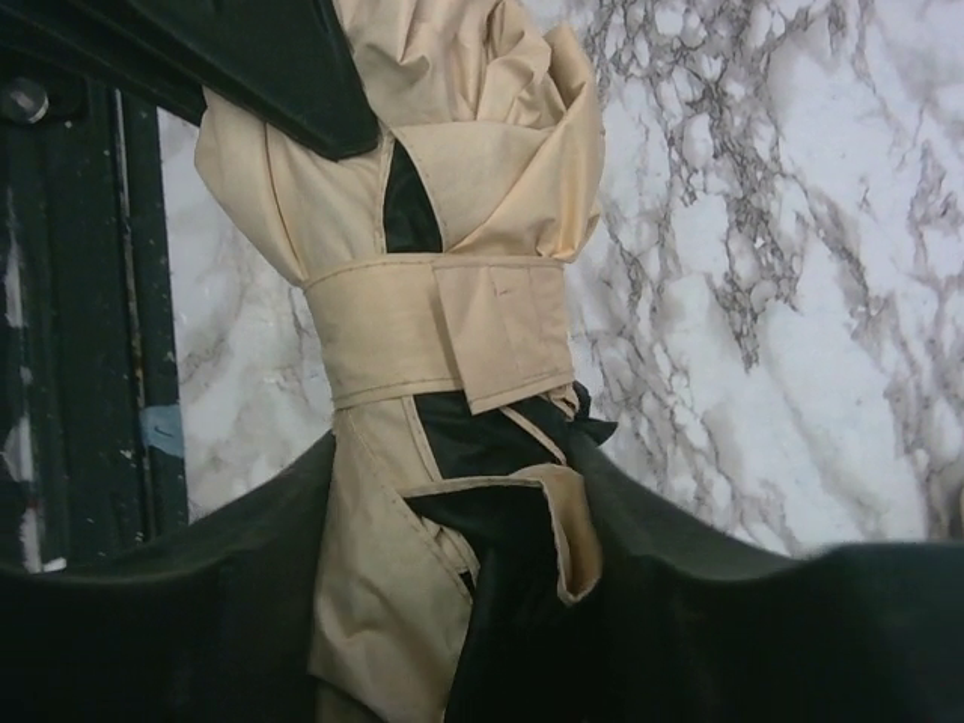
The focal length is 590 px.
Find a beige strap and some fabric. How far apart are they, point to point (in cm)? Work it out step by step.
Beige strap: pixel (433, 323), depth ≈ 11.6 cm
Fabric: pixel (484, 104), depth ≈ 12.9 cm
Gap in the image plane ≈ 5.0 cm
Depth gap = 12.9 - 11.6 = 1.3 cm
Straight-line distance = sqrt(gap in the image plane^2 + depth gap^2) = sqrt(5.0^2 + 1.3^2) = 5.2 cm
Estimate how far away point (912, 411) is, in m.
0.410
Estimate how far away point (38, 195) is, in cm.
38.0
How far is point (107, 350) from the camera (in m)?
0.377
